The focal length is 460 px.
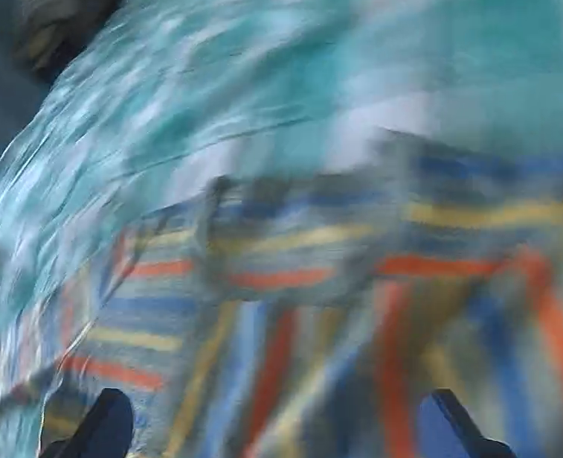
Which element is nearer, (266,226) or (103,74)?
(266,226)

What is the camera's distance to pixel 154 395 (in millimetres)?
250

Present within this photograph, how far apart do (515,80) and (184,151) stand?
0.28 m

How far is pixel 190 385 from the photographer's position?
0.785 feet

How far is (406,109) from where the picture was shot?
0.868 ft

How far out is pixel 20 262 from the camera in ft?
1.67

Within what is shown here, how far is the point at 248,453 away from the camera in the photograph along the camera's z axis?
0.19 m

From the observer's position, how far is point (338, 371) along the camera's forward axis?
19.2 centimetres

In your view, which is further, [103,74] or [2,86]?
[2,86]

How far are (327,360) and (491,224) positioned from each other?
0.311ft

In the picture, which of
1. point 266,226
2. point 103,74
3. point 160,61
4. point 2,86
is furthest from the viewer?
point 2,86

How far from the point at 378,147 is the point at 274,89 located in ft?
0.47

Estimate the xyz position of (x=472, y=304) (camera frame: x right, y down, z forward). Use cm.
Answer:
(7.8, 3.0, 17.3)

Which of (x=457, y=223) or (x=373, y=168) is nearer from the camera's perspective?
(x=457, y=223)

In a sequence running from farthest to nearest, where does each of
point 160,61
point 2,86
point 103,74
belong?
point 2,86 > point 103,74 > point 160,61

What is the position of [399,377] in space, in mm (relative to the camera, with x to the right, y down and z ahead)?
(48, 59, 174)

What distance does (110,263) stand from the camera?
0.37 meters

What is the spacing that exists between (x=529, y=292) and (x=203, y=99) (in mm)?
355

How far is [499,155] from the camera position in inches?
8.19

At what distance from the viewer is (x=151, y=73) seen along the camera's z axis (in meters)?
0.64

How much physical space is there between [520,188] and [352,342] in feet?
0.34

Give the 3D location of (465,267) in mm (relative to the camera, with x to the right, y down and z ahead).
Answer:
(78, 15, 184)

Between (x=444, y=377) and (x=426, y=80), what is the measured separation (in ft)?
0.61
